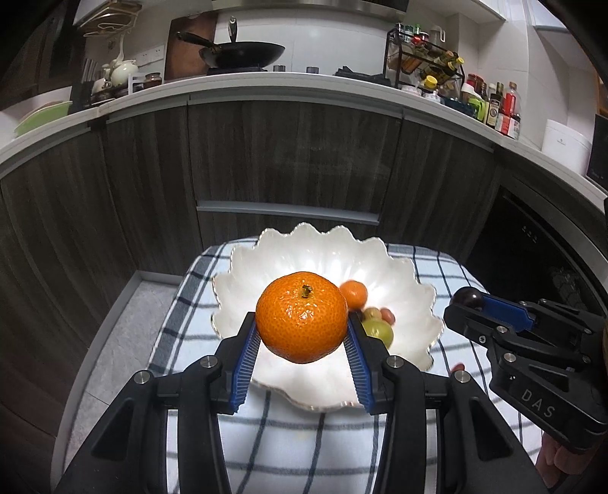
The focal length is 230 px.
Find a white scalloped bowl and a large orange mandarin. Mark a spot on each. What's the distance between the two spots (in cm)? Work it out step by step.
White scalloped bowl: at (322, 385), depth ≈ 22.9 cm
Large orange mandarin: at (300, 311), depth ≈ 9.8 cm
Gap across the image ≈ 11.8 cm
Depth gap = 22.9 − 9.8 = 13.1 cm
Total distance = √(gap across the image² + depth gap²) = √(11.8² + 13.1²) = 17.6 cm
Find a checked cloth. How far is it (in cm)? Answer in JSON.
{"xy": [281, 448], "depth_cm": 17.5}
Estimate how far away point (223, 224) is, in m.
0.725
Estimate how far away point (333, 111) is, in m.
0.506
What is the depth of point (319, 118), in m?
0.521
